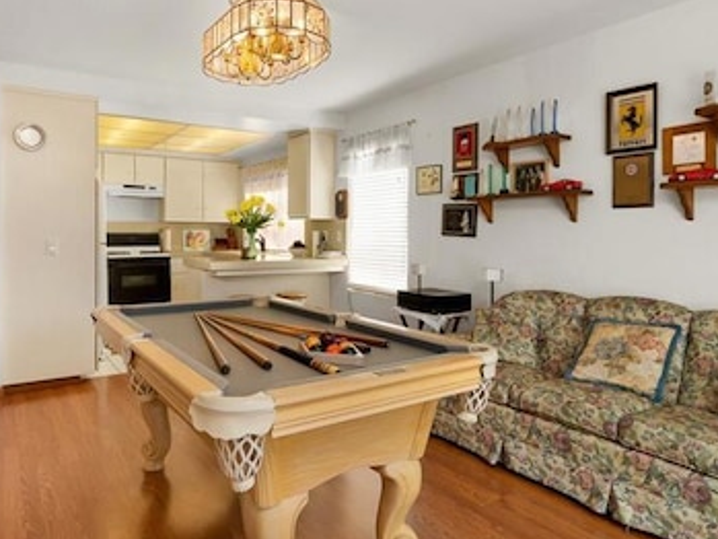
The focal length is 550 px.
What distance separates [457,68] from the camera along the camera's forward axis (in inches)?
162

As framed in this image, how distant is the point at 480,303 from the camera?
4177 mm

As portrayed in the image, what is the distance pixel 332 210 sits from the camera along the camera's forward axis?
5.74m

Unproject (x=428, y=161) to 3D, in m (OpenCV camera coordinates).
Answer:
(0.59, -0.90, 4.58)

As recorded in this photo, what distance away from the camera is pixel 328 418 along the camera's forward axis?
1.52m

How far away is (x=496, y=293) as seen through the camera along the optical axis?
402 centimetres

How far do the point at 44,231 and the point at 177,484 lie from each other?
2.58m

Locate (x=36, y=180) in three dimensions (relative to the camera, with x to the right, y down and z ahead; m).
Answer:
(-2.46, -0.68, 4.27)

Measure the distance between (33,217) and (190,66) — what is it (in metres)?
1.65

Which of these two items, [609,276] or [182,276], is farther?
[182,276]

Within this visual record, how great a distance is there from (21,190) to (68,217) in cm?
36

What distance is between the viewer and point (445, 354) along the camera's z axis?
1917 mm

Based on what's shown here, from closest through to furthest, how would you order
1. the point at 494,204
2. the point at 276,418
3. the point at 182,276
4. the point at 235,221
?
the point at 276,418
the point at 494,204
the point at 235,221
the point at 182,276

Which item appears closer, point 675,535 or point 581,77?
point 675,535

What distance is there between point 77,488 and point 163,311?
3.06ft

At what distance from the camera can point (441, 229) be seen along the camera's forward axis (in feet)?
14.7

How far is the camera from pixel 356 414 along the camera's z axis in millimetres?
1571

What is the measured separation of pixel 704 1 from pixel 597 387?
6.82 ft

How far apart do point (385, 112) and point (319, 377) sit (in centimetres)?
388

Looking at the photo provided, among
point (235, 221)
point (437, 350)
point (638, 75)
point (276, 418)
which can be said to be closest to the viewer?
point (276, 418)

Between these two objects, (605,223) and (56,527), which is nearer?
(56,527)

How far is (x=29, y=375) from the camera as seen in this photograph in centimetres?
431

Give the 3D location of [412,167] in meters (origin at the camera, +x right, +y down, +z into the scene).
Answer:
(0.47, -0.88, 4.74)
